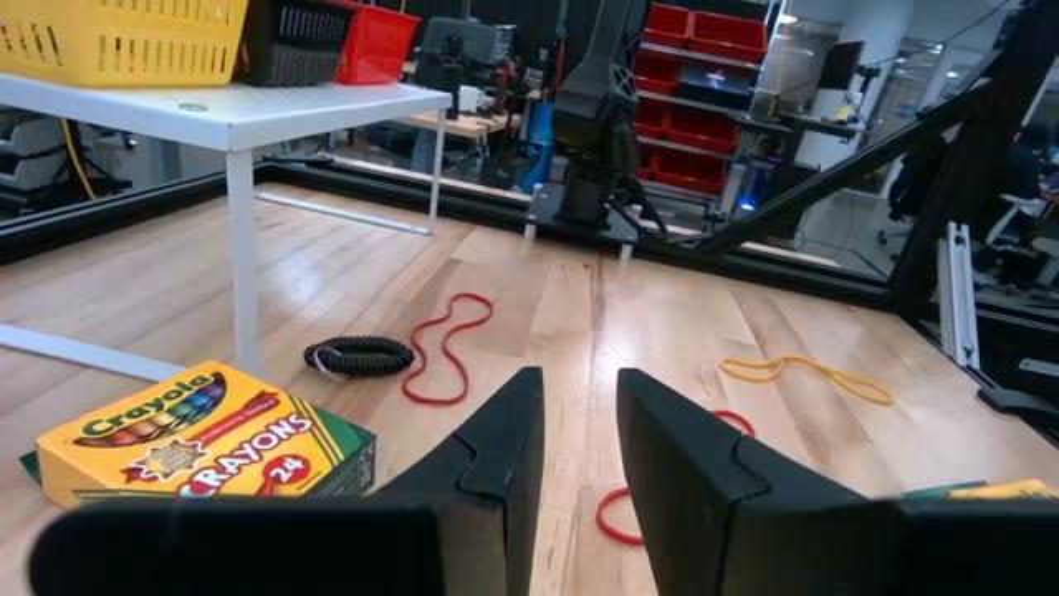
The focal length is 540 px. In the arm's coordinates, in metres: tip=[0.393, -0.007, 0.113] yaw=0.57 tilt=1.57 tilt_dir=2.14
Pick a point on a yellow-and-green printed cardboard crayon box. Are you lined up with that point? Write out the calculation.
Yellow-and-green printed cardboard crayon box: pixel (197, 439)
Where the gripper would land, going straight down: below the picture
Error right in the picture ≈ -0.127 m
Error up in the picture ≈ 0.076 m
Picture right, in the arm's axes = (cos(yaw), sin(yaw)) = (cos(0.57), sin(0.57)) = (0.842, 0.540)
Picture up, in the arm's axes = (-sin(yaw), cos(yaw)) = (-0.540, 0.842)
Move = error right · picture right + error up · picture up = -0.127 · (0.842, 0.540) + 0.076 · (-0.540, 0.842) = (-0.148, -0.005) m
Target = tip + move = (0.393, -0.007) + (-0.148, -0.005) = (0.245, -0.012) m
Distance to move = √((-0.148)² + (-0.005)²) = 0.148 m
Lined up (within 0.02 m)? 0.148 ≥ 0.02, so no
